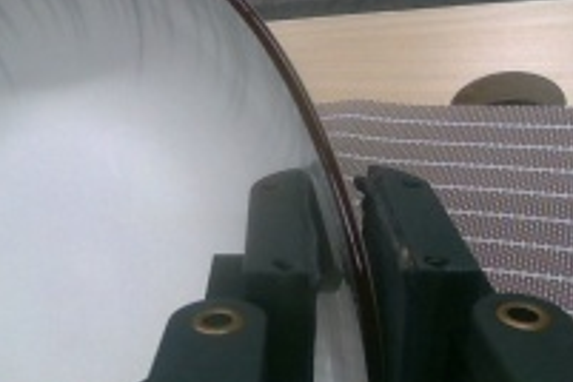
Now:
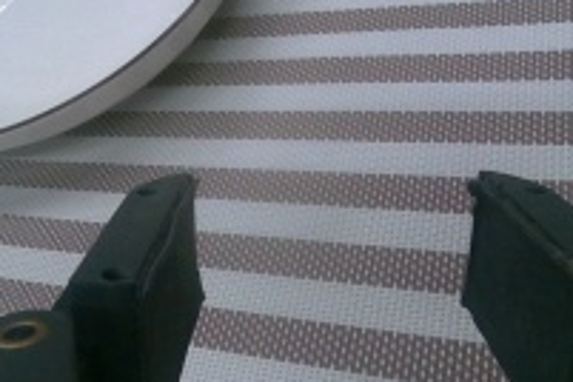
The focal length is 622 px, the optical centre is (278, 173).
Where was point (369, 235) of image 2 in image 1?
out of view
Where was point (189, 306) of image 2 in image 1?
on the gripper
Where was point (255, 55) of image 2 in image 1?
out of view
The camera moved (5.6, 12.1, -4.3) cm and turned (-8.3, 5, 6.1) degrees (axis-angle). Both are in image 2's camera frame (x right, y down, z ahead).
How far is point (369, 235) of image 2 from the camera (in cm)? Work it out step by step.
Same point in image 1: out of view, so can't triangulate
Depth by eye ≈ 17.0 cm
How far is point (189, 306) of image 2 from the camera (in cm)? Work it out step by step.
Same point in image 1: it moves with the camera, so can't triangulate
Depth by eye ≈ 9.2 cm
